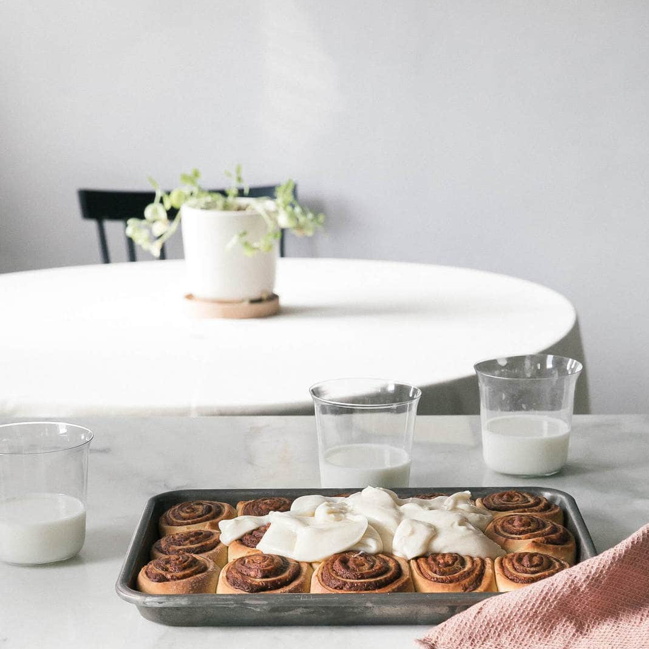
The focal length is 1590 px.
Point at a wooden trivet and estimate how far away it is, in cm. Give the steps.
Position in the image: (235, 307)
Opposite edges: (190, 307), (280, 307)
Span in the image = 280 - 190 = 90 px
Physical span ≈ 12.1 cm
Distance from the camera = focal length × physical span / span in the image = 1590 × 12.1 / 90 = 213.8 cm
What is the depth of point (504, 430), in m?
1.380
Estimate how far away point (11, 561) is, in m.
1.190
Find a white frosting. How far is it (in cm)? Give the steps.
Position in the image: (370, 526)
Opposite edges: (220, 529), (485, 526)
Span in the image = √((485 - 220)² + (529 - 526)²) = 265 px
Physical span ≈ 19.2 cm
Distance from the camera = focal length × physical span / span in the image = 1590 × 19.2 / 265 = 115.2 cm
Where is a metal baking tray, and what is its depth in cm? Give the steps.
Position in the image: (306, 602)
Opposite edges: (116, 584), (593, 555)
Span in the image = √((593 - 116)² + (584 - 555)²) = 478 px
Physical span ≈ 32.7 cm
Distance from the camera = focal length × physical span / span in the image = 1590 × 32.7 / 478 = 108.8 cm
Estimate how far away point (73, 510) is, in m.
1.198
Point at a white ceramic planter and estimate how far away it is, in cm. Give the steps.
Position in the image: (223, 260)
Opposite edges: (184, 206), (259, 296)
Span in the image = √((259 - 184)² + (296 - 206)²) = 117 px
Physical span ≈ 15.7 cm
Distance from the camera = focal length × physical span / span in the image = 1590 × 15.7 / 117 = 213.4 cm
